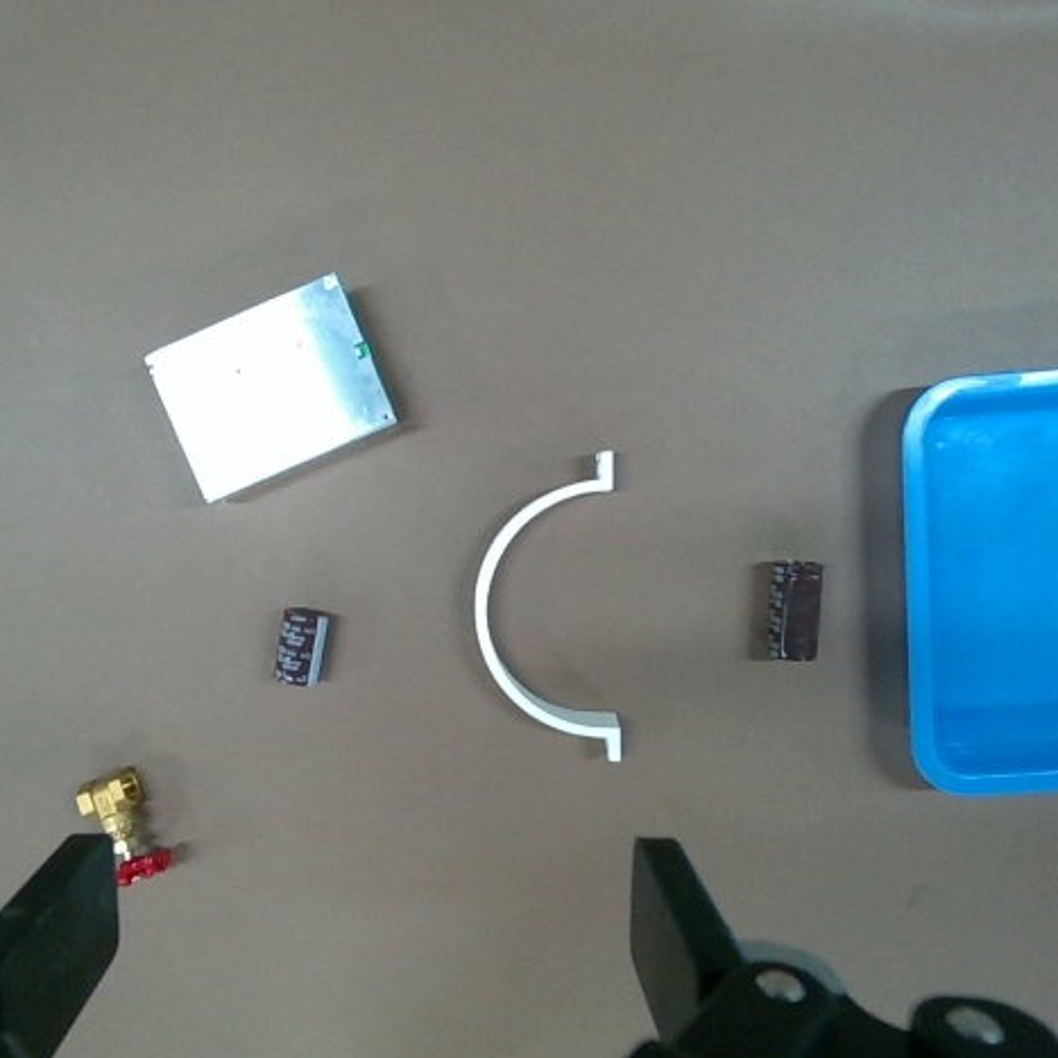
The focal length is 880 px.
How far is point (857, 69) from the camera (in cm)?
54.4
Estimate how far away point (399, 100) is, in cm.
55.8
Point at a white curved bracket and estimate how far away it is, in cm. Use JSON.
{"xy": [585, 723], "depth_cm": 57.0}
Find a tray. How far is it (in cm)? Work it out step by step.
Position in the image: (1022, 463)
Edge pixels: (1024, 374), (1024, 791)
Size in the image = 791 - 374 = 417 px
Real size ≈ 26.0 cm
Depth = focal length × real size / size in the image = 880 × 26.0 / 417 = 54.9 cm
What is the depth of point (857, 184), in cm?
55.0
